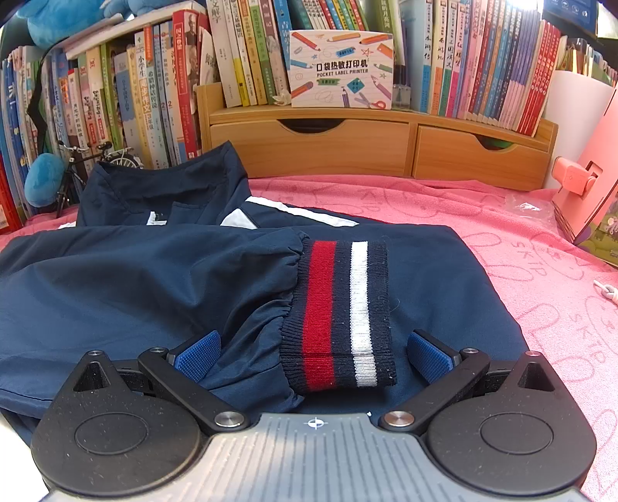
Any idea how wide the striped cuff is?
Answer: Approx. 47 millimeters.
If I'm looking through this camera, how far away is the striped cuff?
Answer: Approx. 124 millimeters.
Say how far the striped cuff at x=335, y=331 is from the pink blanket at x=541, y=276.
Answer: Approx. 206 millimeters.
